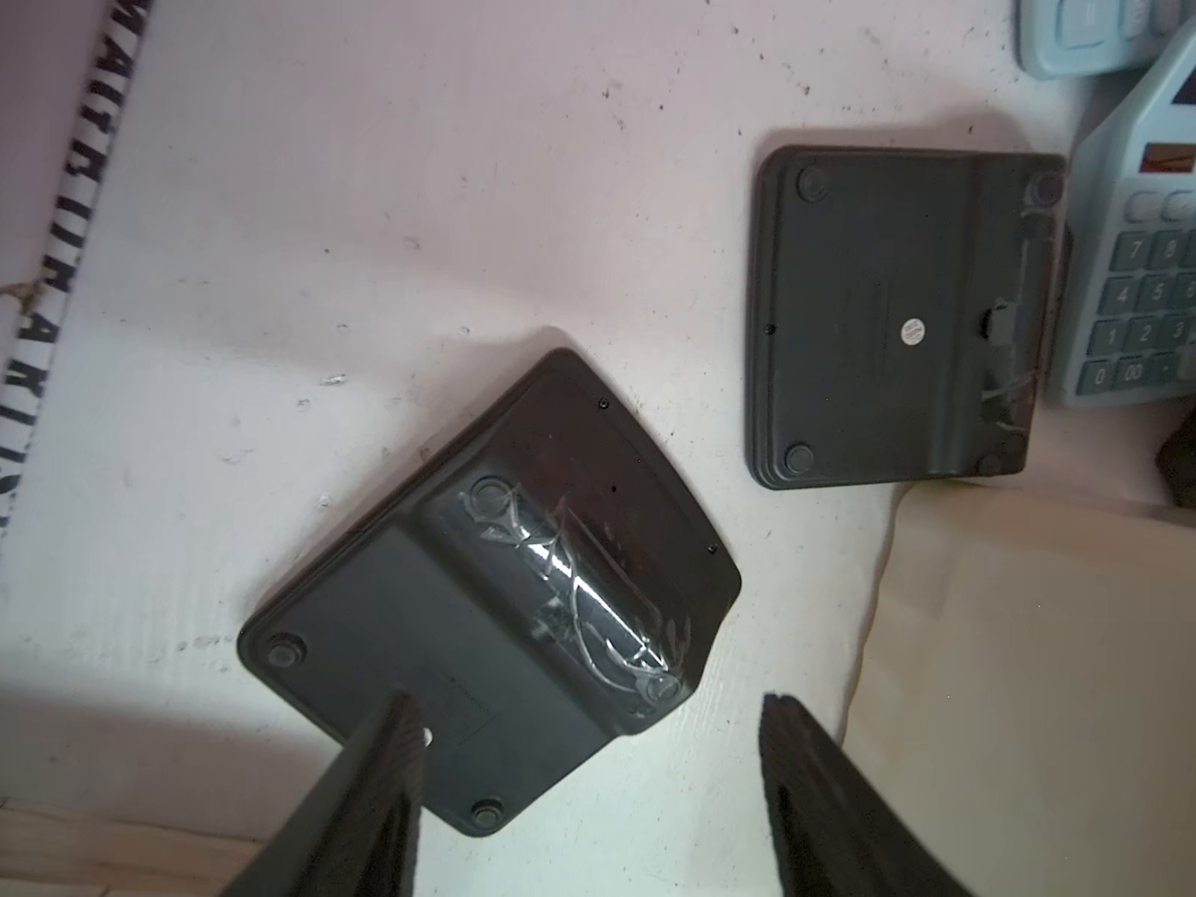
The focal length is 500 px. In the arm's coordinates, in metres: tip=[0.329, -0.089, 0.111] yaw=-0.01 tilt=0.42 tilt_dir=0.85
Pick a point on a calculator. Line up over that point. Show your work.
Calculator: at (1187, 173)
Going straight down, the gripper lands at: (557, 573)
Gap right in the image ≈ 0.264 m
Gap up in the image ≈ 0.136 m
Image right, in the arm's axes = (cos(yaw), sin(yaw)) = (cos(-0.01), sin(-0.01)) = (1.000, -0.010)
Image up, in the arm's axes = (-sin(yaw), cos(yaw)) = (0.010, 1.000)
Move = gap right × image right + gap up × image up = 0.264 × (1.000, -0.010) + 0.136 × (0.010, 1.000) = (0.265, 0.133) m
New position = tip + move = (0.329, -0.089) + (0.265, 0.133) = (0.594, 0.044) m
Length of the move = √(0.265² + 0.133²) = 0.297 m
Lined up to begin with (within 0.02 m)? 0.297 ≥ 0.02, so no
